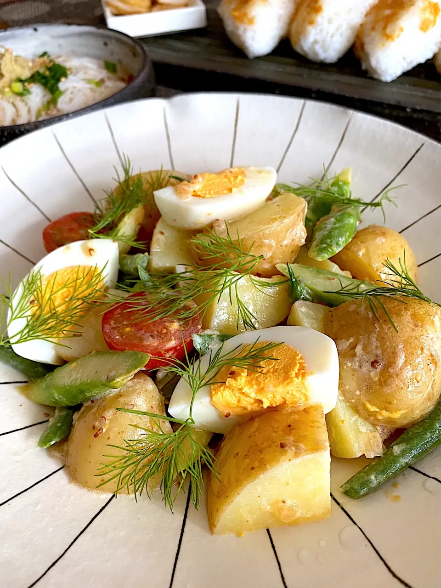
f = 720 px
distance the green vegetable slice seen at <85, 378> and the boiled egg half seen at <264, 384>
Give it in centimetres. 5.7
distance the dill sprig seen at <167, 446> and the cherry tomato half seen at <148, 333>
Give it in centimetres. 3.7
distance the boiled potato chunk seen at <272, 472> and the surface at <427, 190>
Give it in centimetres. 13.7
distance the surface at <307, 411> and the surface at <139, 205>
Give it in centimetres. 10.7
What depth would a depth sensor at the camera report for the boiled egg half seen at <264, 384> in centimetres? 20.7
